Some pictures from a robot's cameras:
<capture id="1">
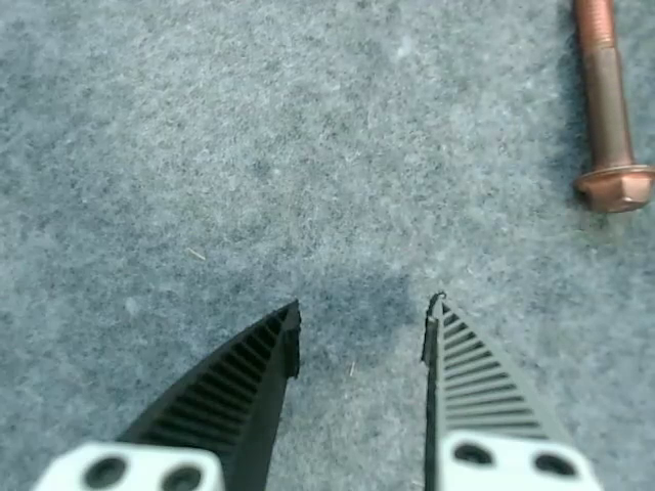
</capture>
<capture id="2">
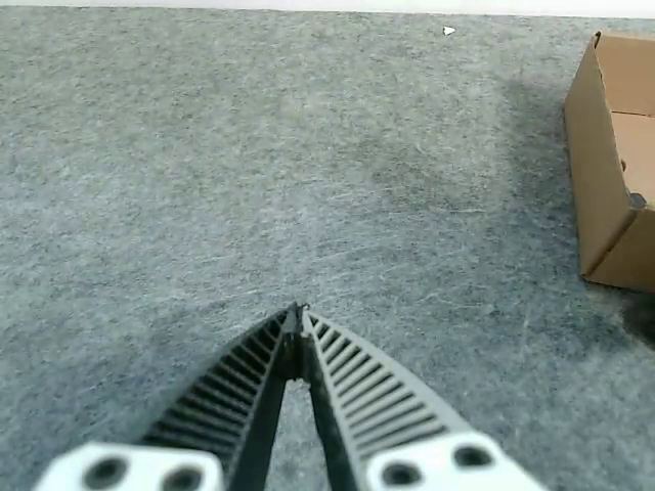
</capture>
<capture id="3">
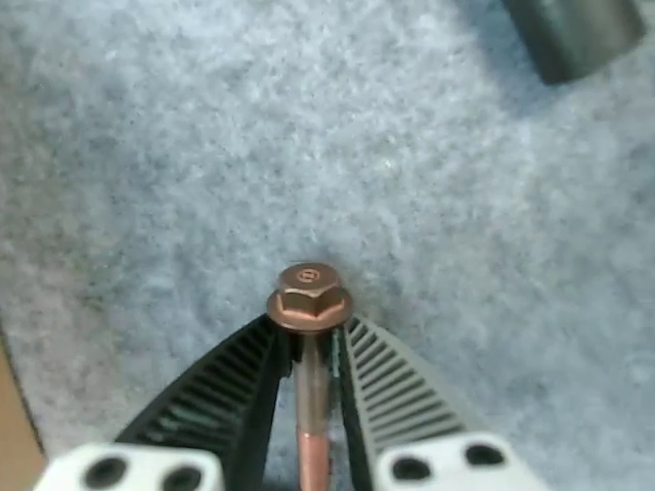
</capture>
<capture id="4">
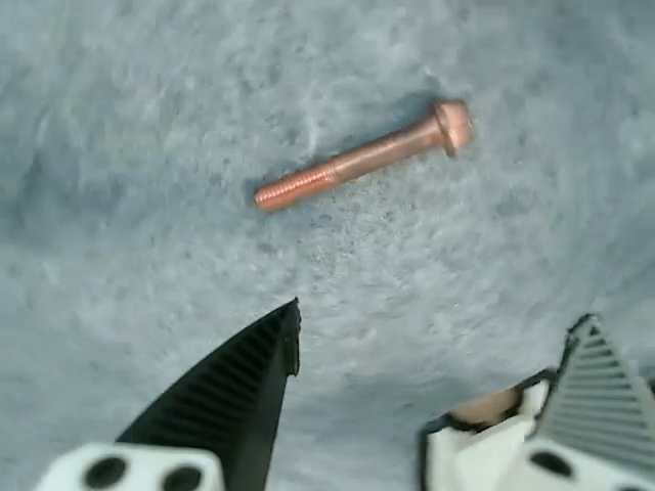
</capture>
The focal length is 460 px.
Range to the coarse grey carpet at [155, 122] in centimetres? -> 14.8
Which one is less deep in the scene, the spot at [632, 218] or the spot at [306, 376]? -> spot at [632, 218]
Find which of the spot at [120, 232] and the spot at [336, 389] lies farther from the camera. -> spot at [336, 389]
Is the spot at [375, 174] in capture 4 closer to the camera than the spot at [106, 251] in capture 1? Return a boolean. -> false
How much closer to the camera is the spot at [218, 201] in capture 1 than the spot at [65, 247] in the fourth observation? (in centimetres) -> 2.9
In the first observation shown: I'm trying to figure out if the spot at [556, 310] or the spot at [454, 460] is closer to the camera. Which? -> spot at [454, 460]
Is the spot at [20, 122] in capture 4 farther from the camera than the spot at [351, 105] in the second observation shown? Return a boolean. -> false
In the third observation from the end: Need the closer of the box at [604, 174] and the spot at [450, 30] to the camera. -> box at [604, 174]
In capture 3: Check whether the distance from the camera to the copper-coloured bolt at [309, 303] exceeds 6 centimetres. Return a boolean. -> true
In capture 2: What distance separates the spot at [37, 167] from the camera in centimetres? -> 28.6
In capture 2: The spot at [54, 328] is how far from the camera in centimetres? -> 21.4
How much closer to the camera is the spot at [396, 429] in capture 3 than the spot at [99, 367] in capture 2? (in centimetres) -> 11.8
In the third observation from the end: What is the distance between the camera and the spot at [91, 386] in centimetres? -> 19.6
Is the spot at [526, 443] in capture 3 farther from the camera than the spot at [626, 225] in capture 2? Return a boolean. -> false
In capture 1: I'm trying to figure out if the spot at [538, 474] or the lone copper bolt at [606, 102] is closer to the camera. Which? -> spot at [538, 474]
